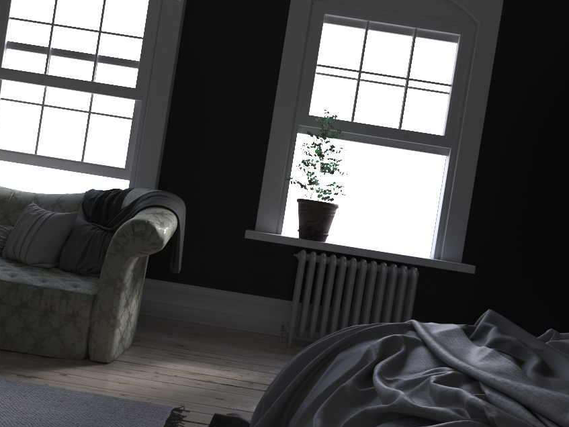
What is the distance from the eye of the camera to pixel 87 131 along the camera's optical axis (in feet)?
17.4

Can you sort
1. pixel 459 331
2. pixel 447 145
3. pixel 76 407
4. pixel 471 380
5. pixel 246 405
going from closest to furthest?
pixel 471 380 < pixel 459 331 < pixel 76 407 < pixel 246 405 < pixel 447 145

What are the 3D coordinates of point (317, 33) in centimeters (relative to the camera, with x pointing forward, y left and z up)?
(528, -29, 159)

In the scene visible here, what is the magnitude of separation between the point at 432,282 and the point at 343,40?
2.31 metres

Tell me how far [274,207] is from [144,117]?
1.41 m

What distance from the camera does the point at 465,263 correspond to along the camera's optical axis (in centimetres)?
535

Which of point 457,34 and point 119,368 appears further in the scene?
point 457,34

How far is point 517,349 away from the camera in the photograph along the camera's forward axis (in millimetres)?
2313

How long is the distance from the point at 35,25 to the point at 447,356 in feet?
15.5

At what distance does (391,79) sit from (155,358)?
313cm

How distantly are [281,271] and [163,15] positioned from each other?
2511 mm

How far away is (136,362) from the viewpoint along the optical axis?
385 centimetres

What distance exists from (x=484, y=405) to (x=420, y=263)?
12.2ft

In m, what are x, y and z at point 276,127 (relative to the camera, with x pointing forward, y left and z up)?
(5.25, 0.07, 0.75)

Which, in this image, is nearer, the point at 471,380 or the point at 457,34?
the point at 471,380

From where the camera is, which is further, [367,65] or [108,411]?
[367,65]

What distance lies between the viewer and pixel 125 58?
5.28 m

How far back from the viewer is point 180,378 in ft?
12.0

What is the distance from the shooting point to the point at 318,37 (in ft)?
17.3

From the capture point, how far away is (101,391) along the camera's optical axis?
10.6 ft

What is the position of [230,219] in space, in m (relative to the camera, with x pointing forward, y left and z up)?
(5.39, 0.49, -0.06)

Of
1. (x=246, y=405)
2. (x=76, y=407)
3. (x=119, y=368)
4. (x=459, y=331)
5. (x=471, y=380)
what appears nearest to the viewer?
(x=471, y=380)

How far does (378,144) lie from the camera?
536cm
